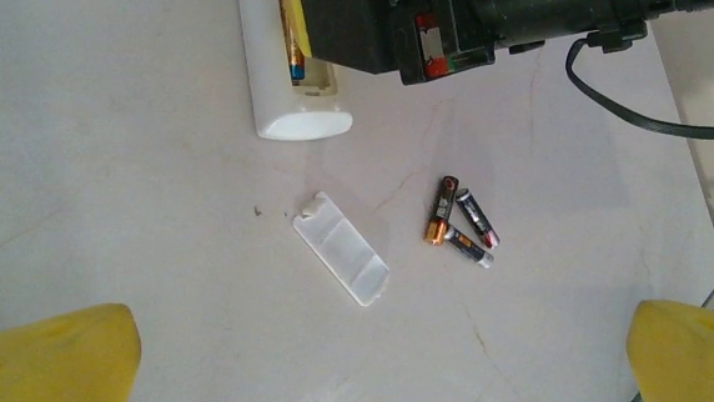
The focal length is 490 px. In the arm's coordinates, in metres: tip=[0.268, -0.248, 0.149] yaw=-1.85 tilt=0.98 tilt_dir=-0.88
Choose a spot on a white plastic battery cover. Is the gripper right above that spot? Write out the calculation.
White plastic battery cover: pixel (321, 225)
Spot straight below the gripper: (166, 313)
Gap right in the image ≈ 0.069 m
Gap up in the image ≈ 0.040 m
Image right, in the arm's axes = (cos(yaw), sin(yaw)) = (cos(-1.85), sin(-1.85)) = (-0.276, -0.961)
Image up, in the arm's axes = (-sin(yaw), cos(yaw)) = (0.961, -0.276)
Move = gap right * image right + gap up * image up = 0.069 * (-0.276, -0.961) + 0.040 * (0.961, -0.276) = (0.019, -0.077) m
Target = tip + move = (0.268, -0.248) + (0.019, -0.077) = (0.287, -0.325) m
Length of the move = sqrt(0.019^2 + (-0.077)^2) = 0.079 m
Lined up (within 0.02 m)? 0.079 >= 0.02, so no
